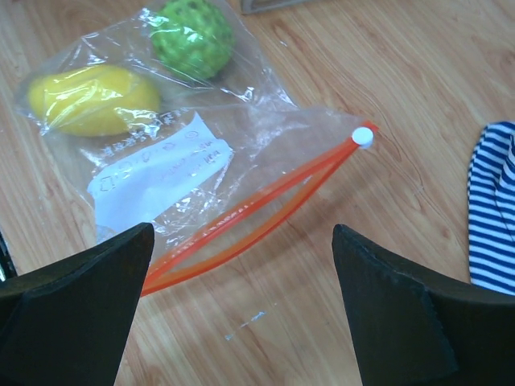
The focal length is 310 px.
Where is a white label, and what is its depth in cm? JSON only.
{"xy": [137, 188], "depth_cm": 22.0}
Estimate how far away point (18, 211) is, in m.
0.312
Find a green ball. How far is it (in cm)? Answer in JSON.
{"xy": [191, 36], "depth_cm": 27.2}
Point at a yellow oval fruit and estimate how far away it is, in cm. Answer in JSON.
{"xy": [100, 100], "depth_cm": 27.3}
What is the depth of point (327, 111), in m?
0.327
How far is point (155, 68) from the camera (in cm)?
34.2
